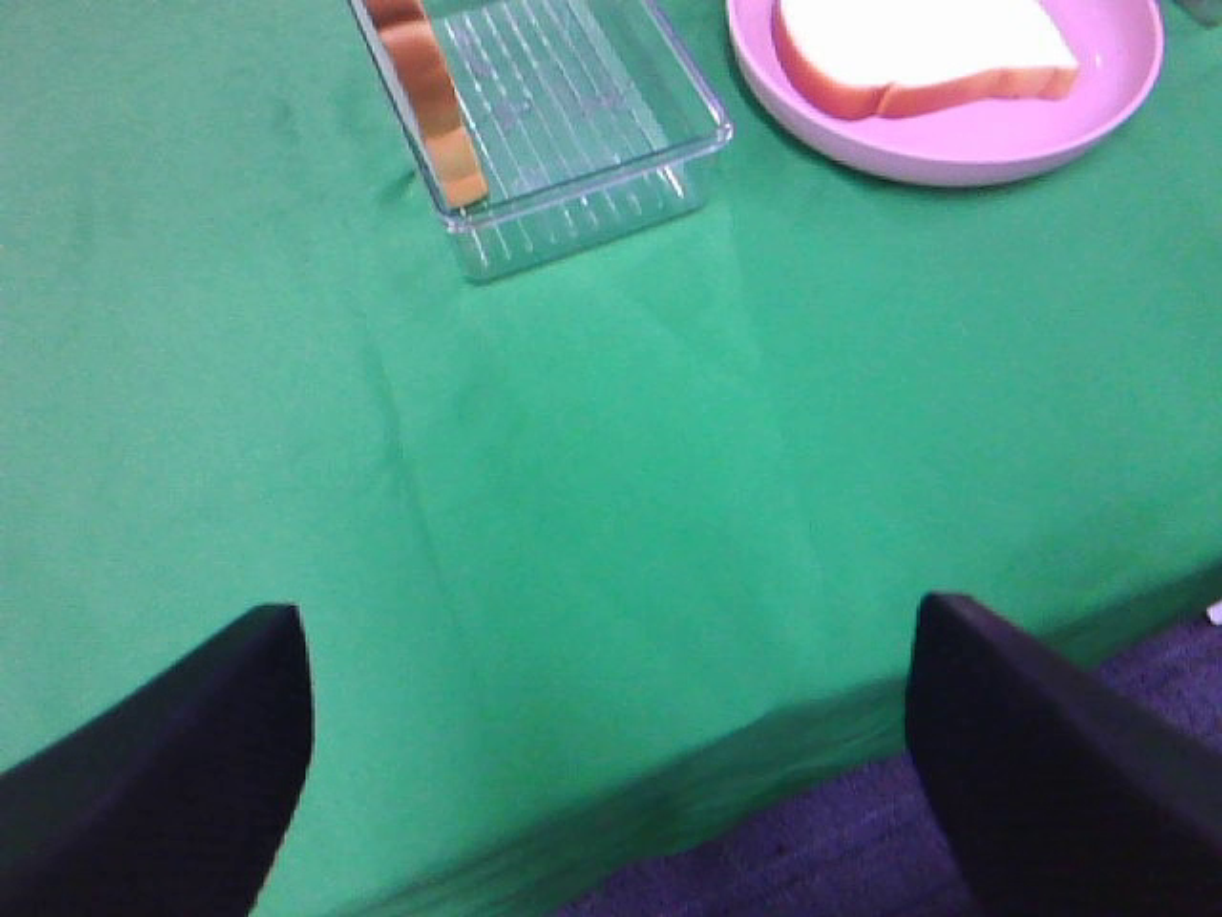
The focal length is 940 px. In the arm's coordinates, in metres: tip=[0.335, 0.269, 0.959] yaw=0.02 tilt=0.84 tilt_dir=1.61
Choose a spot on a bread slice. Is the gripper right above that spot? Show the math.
Bread slice: pixel (888, 58)
Going straight down, the gripper lands at: (603, 825)
Offset right in the picture ≈ 0.134 m
Offset up in the picture ≈ 0.338 m
Picture right, in the arm's axes = (cos(yaw), sin(yaw)) = (cos(0.02), sin(0.02)) = (1.000, 0.020)
Picture up, in the arm's axes = (-sin(yaw), cos(yaw)) = (-0.020, 1.000)
Move = offset right · picture right + offset up · picture up = 0.134 · (1.000, 0.020) + 0.338 · (-0.020, 1.000) = (0.127, 0.341) m
Goal = tip + move = (0.335, 0.269) + (0.127, 0.341) = (0.462, 0.610) m
Length of the move = √(0.127² + 0.341²) = 0.364 m
Lined up (within 0.02 m)? 0.364 ≥ 0.02, so no
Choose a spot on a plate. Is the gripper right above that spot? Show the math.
Plate: pixel (990, 142)
Going straight down, the gripper lands at: (603, 825)
Offset right in the picture ≈ 0.184 m
Offset up in the picture ≈ 0.304 m
Picture right, in the arm's axes = (cos(yaw), sin(yaw)) = (cos(0.02), sin(0.02)) = (1.000, 0.020)
Picture up, in the arm's axes = (-sin(yaw), cos(yaw)) = (-0.020, 1.000)
Move = offset right · picture right + offset up · picture up = 0.184 · (1.000, 0.020) + 0.304 · (-0.020, 1.000) = (0.178, 0.308) m
Goal = tip + move = (0.335, 0.269) + (0.178, 0.308) = (0.513, 0.577) m
Length of the move = √(0.178² + 0.308²) = 0.356 m
Lined up (within 0.02 m)? 0.356 ≥ 0.02, so no
